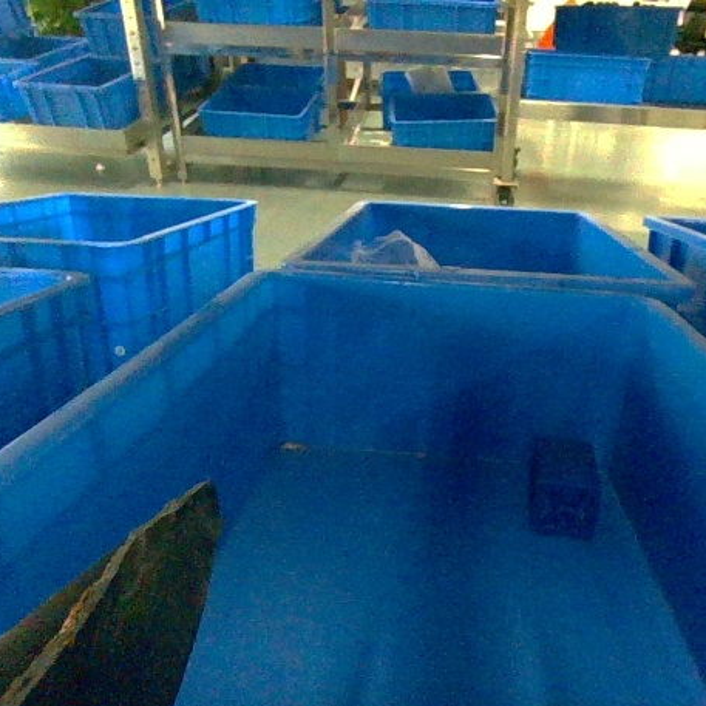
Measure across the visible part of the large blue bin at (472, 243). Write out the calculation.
Physical span ≈ 35.2 cm
Edges: (331, 230), (660, 262)
Span in pixels = sqrt((660 - 331)^2 + (262 - 230)^2) = 331 px
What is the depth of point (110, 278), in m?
0.59
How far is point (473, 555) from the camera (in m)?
0.43
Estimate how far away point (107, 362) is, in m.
0.62
